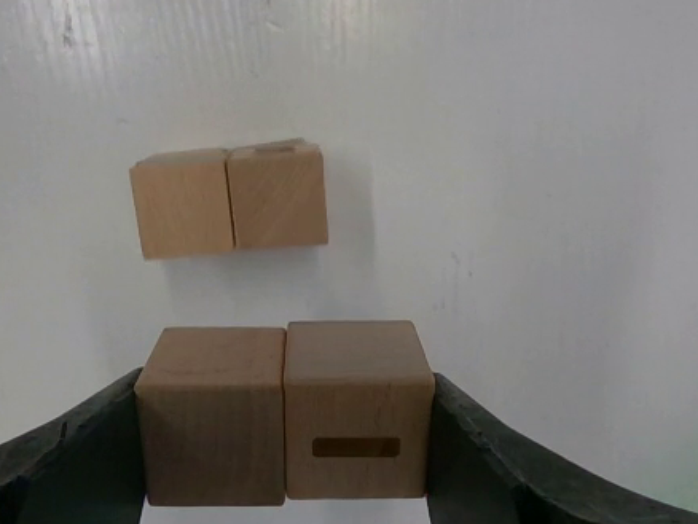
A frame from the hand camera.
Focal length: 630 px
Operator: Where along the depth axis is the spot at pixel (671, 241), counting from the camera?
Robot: Maybe 27.7 centimeters.
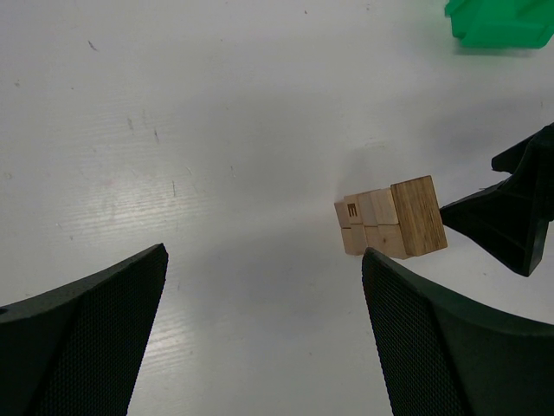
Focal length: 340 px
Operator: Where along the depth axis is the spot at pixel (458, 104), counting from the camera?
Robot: Maybe 43.3 centimeters.
